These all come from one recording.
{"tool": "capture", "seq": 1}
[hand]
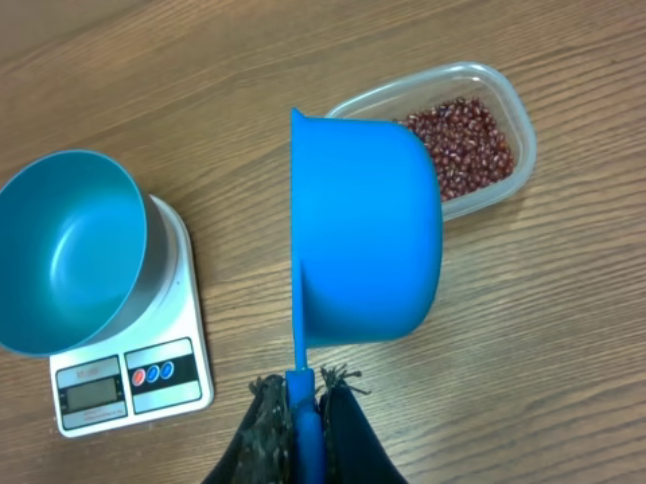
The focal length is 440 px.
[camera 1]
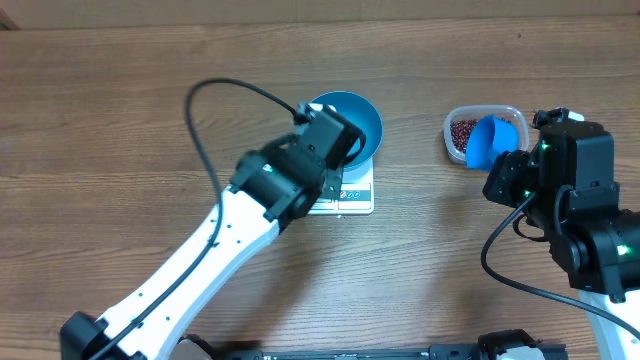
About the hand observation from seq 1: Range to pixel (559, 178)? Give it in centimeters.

37.3 cm

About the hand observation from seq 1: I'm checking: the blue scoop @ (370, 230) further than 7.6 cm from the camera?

yes

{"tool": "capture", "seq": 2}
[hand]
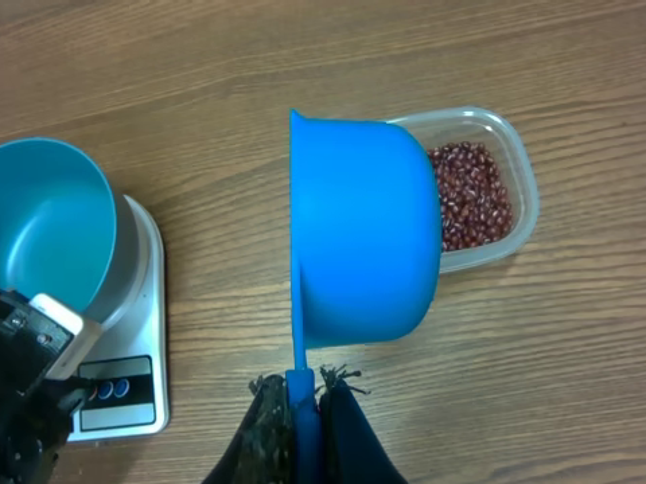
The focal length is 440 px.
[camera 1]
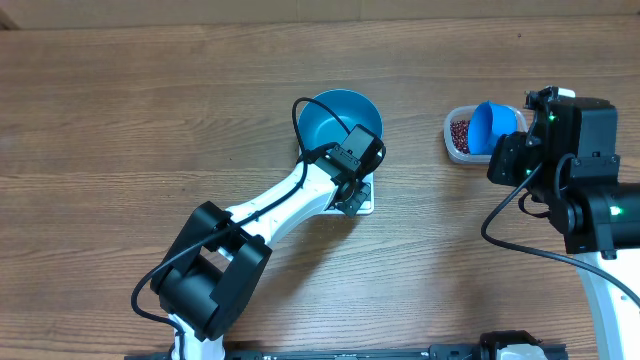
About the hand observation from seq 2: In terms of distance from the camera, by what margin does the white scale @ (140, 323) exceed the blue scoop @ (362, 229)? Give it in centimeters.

26.8 cm

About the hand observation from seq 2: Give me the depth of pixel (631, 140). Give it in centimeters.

37.3 cm

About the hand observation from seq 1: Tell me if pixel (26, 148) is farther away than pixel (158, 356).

yes

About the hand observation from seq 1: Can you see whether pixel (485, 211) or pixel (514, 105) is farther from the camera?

pixel (485, 211)

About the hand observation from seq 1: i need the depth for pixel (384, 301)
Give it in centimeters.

10.8 cm

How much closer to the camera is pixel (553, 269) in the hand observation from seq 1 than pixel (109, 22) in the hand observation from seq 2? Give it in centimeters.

13.3 cm

